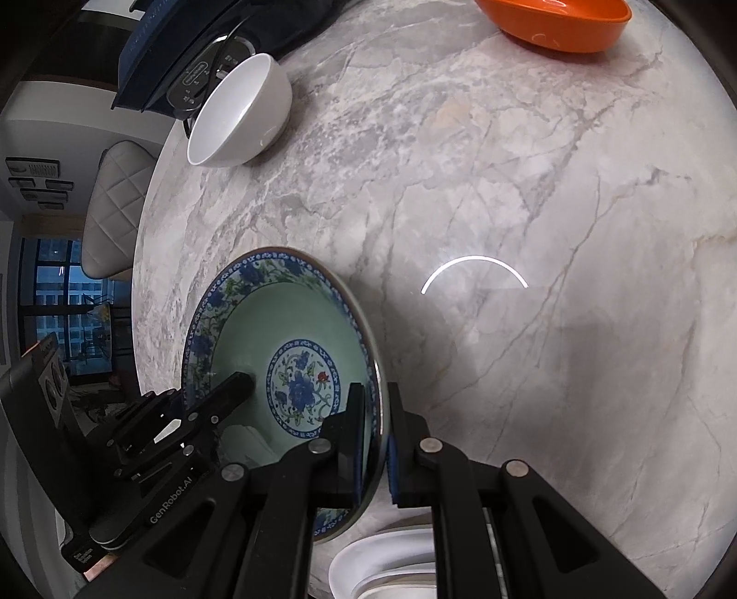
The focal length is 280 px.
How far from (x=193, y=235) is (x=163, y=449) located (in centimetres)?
23.8

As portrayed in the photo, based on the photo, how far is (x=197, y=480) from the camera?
0.311 ft

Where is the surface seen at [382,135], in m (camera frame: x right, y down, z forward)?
(0.007, -0.112, 0.147)

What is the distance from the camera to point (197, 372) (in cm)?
16.3

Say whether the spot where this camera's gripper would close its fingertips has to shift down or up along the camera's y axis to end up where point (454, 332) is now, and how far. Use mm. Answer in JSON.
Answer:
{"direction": "up", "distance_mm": 30}

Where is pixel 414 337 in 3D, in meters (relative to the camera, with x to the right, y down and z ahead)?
(0.022, 0.010, 0.142)

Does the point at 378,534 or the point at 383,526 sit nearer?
the point at 378,534

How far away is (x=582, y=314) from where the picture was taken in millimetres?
101

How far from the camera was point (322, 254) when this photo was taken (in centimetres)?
16.9

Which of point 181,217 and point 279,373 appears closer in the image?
point 279,373

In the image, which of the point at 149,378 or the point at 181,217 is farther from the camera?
the point at 149,378

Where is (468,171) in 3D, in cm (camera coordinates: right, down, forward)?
(5.0, -7.5, 12.5)

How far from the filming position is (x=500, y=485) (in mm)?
64

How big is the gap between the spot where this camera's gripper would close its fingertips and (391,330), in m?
0.037

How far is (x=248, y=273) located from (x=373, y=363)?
0.091 metres

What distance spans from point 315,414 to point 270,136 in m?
0.197

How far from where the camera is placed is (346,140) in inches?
6.28

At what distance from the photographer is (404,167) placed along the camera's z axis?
0.141 meters

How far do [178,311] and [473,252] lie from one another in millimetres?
312

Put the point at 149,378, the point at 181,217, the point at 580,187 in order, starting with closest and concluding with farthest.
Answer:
the point at 580,187 < the point at 181,217 < the point at 149,378

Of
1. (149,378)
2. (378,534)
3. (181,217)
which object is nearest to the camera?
(378,534)

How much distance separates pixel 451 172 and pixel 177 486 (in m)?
0.200

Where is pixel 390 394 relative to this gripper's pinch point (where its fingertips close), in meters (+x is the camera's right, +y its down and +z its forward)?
(0.007, -0.007, -0.021)

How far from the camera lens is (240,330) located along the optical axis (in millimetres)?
166

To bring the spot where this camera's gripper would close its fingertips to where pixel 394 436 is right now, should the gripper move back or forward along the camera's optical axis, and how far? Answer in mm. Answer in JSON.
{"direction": "back", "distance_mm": 42}

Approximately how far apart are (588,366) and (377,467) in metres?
0.103

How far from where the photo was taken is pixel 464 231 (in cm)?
12.8
